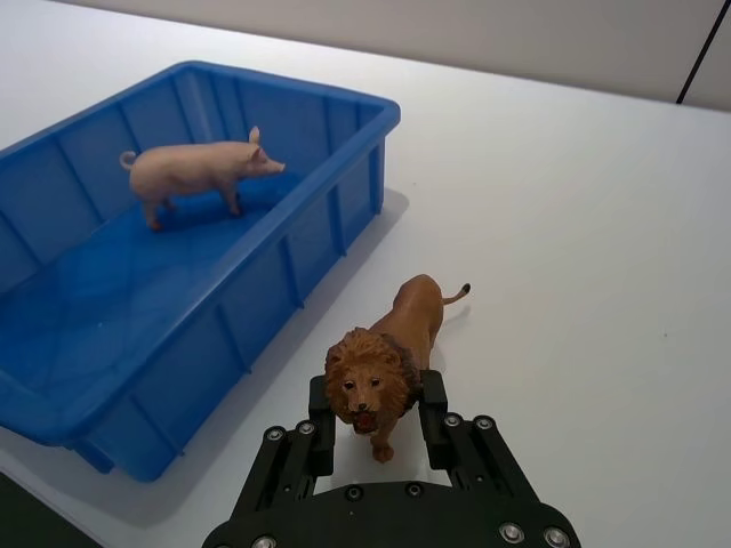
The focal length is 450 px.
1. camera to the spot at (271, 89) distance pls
11.7 in.
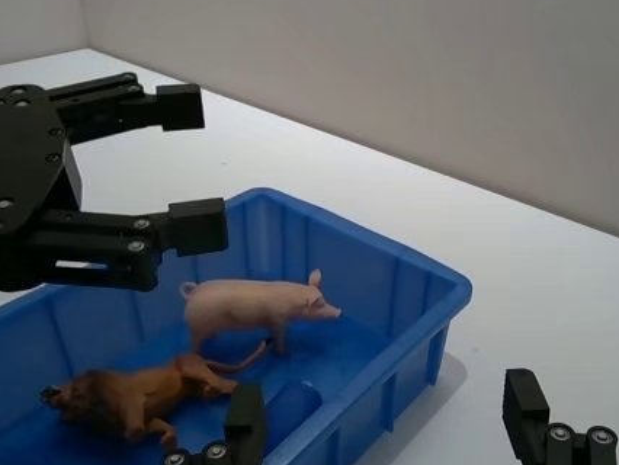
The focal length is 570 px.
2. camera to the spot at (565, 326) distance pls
15.3 in.
